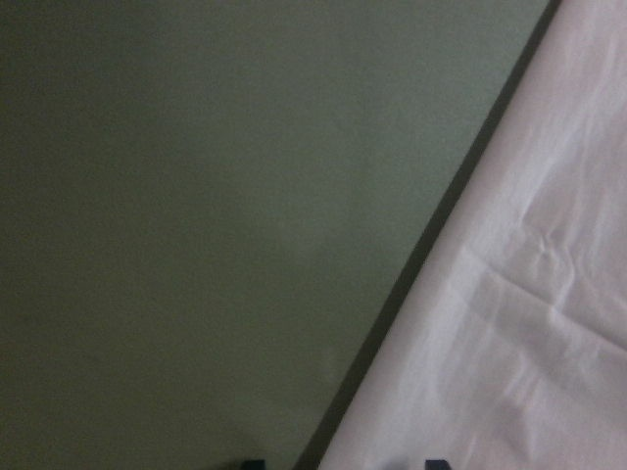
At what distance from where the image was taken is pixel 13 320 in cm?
13.3

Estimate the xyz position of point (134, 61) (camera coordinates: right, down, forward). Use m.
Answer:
(-0.055, -0.054, 0.139)

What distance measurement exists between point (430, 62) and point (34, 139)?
131mm

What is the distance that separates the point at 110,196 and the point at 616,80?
0.193 m

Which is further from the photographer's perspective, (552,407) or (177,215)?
(552,407)

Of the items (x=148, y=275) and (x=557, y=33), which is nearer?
(x=148, y=275)

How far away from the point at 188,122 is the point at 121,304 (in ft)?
0.197

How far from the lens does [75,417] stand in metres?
0.138

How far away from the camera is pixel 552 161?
0.173 m

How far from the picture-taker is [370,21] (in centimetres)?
15.6

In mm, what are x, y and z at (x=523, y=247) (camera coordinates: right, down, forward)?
(79, 4, 171)

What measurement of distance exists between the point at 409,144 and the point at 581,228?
0.078 m

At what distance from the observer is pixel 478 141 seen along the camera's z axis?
6.57 inches

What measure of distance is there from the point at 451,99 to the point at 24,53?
13.7cm

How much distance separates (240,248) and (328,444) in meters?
0.074

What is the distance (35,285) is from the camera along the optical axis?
13.4cm

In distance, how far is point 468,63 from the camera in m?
0.165

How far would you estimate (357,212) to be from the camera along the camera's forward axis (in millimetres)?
157

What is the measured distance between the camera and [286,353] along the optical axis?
6.01 inches

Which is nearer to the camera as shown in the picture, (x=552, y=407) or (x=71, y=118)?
(x=71, y=118)

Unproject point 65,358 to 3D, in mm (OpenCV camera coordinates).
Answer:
(-75, 37, 137)
